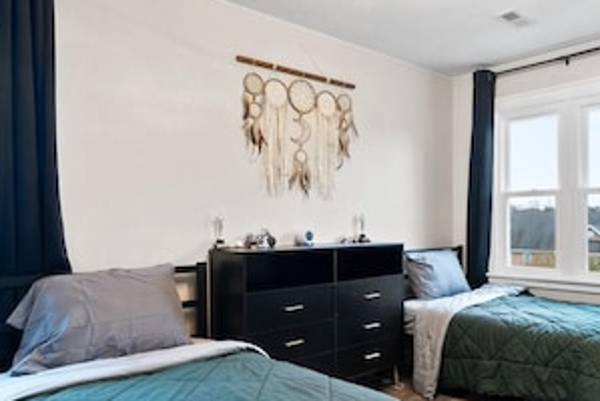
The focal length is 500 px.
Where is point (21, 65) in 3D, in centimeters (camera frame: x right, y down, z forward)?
(-119, -60, 258)

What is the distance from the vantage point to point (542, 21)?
3.22 meters

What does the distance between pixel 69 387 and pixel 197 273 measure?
1145 mm

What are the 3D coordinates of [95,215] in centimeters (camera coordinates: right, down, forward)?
(-99, 8, 284)

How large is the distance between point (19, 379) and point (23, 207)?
2.58 feet

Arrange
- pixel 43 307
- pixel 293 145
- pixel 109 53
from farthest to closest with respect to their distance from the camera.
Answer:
1. pixel 293 145
2. pixel 109 53
3. pixel 43 307

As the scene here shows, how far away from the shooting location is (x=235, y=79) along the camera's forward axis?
11.0ft

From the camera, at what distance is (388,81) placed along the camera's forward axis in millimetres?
4151

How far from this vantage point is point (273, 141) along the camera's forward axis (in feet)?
11.5

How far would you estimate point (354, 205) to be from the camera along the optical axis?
3894mm

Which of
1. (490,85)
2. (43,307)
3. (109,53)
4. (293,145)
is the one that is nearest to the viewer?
(43,307)

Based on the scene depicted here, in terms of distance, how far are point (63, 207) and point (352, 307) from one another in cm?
170

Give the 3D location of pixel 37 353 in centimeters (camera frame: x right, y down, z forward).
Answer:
(-102, 63, 229)

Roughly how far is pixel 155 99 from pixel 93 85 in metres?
0.31

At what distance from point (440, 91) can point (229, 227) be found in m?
2.46

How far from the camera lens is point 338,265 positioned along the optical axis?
135 inches

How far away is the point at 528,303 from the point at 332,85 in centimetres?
217

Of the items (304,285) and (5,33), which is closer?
(5,33)

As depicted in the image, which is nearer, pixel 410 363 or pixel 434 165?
pixel 410 363

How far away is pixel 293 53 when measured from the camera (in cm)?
361

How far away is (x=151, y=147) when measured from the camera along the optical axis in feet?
9.96

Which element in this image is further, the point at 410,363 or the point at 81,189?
the point at 410,363

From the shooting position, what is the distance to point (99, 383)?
206 centimetres
